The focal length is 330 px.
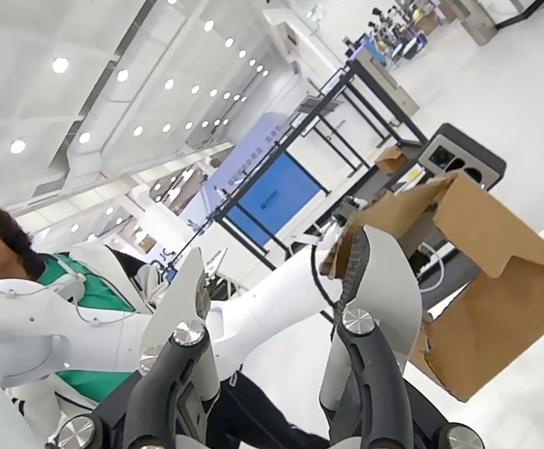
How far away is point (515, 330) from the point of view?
0.145 m

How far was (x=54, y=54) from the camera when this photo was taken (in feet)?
10.989

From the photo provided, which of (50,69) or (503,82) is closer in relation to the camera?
(503,82)

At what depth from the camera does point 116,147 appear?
5.377 meters

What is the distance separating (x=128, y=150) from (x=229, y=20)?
9.083 ft

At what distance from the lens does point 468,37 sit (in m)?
4.470

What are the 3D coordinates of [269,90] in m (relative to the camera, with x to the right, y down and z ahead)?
(-0.160, -2.339, 6.036)

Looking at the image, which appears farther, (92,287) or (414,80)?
(414,80)

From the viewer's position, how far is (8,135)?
3.480 meters

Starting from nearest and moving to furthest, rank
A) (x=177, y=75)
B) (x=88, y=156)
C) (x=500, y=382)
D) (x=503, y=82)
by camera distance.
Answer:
(x=500, y=382) < (x=503, y=82) < (x=88, y=156) < (x=177, y=75)

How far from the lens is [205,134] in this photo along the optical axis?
6041 mm

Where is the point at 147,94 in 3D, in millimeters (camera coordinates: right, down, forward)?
(-2007, -1954, 5193)

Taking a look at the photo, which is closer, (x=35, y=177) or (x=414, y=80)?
(x=35, y=177)

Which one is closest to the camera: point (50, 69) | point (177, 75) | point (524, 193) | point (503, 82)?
point (524, 193)

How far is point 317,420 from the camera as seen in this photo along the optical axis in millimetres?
1556

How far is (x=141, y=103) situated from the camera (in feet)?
17.197

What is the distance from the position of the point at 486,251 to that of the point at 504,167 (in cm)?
16.9

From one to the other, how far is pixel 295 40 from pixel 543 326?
260.83 inches

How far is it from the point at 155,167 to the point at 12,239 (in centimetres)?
524.6

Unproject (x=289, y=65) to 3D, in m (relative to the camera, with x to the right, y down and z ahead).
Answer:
(0.203, -2.801, 6.051)

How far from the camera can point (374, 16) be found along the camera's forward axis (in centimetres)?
535.3

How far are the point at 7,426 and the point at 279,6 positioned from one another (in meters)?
6.587

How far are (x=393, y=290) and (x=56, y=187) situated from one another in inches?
219.11
